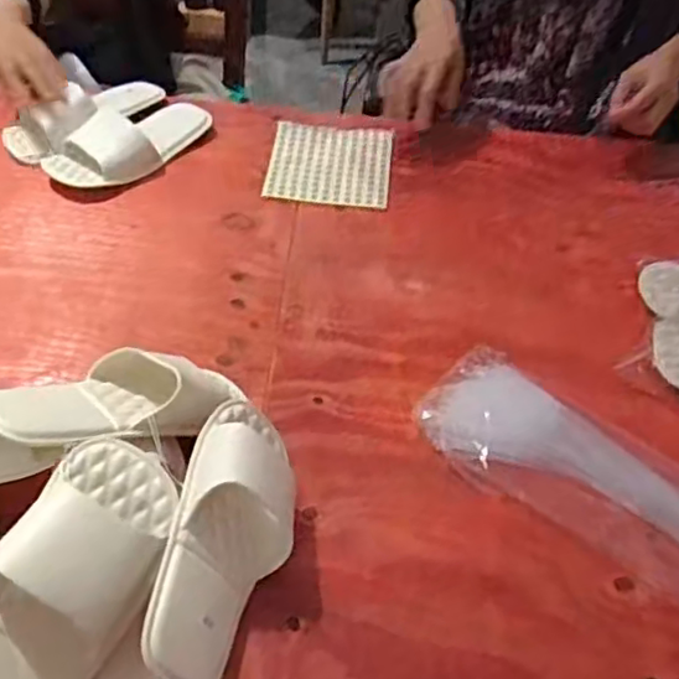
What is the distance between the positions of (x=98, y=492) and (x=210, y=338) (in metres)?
0.269

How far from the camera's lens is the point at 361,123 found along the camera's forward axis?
1.111 meters

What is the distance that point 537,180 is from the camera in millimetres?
1031

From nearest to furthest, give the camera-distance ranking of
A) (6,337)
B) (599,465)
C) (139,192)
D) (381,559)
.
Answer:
(381,559), (599,465), (6,337), (139,192)

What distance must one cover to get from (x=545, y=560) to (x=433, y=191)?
0.537m

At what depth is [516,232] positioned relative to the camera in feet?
3.151

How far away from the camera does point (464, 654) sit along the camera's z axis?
56.0cm

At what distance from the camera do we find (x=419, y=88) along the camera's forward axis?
1.049 metres

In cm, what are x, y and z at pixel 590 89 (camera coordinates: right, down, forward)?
(34.6, -33.7, 115.9)

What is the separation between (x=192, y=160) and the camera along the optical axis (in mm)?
1004

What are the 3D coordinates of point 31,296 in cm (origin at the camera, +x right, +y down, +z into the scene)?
(-35.0, -4.4, 82.3)

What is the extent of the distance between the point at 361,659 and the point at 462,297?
0.449 metres

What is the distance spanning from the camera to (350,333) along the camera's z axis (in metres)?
0.810

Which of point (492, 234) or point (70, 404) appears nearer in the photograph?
point (70, 404)

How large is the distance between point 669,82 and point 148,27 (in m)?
0.760

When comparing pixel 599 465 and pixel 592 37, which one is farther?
pixel 592 37

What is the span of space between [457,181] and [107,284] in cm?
47.6

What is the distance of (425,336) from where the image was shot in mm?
814

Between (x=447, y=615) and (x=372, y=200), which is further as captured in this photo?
(x=372, y=200)

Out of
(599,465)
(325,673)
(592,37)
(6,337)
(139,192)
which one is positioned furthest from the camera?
(592,37)

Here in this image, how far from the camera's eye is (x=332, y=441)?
699 millimetres

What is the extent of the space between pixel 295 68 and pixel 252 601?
6.717 feet

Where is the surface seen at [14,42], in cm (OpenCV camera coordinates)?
(-41.3, -36.3, 97.0)
